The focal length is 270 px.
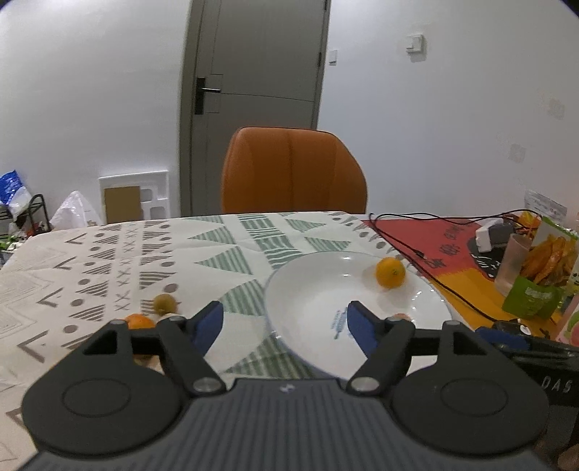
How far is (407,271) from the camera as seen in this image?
0.326m

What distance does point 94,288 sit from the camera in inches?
10.83

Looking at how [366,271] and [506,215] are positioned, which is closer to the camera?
[366,271]

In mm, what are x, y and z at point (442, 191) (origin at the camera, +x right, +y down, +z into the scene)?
(581, -187, 877)

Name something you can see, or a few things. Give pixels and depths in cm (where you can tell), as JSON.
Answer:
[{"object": "snack bag", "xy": [543, 268]}, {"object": "red mat", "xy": [434, 236], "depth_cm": 55.5}, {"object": "greenish fruit", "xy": [165, 302], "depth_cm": 25.8}, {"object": "white plate", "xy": [315, 286], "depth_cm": 32.3}, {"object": "orange chair", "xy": [293, 170], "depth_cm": 81.6}, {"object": "black cable", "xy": [415, 251]}]

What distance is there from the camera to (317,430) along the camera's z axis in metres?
0.045

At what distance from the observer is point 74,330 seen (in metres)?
0.209

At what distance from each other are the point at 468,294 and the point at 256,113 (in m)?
1.551

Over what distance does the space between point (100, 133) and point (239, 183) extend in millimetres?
1253

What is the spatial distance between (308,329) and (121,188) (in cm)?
158.0

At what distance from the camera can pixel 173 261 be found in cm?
34.1

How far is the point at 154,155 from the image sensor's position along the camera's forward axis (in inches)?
56.75

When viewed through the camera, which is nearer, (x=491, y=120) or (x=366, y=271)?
(x=366, y=271)

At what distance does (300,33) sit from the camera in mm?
1358

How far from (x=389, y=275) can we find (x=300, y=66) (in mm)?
1653

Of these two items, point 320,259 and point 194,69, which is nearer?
point 320,259

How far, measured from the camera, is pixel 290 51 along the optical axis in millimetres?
1405

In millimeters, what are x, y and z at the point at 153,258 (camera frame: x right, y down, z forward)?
(-186, 24, 344)
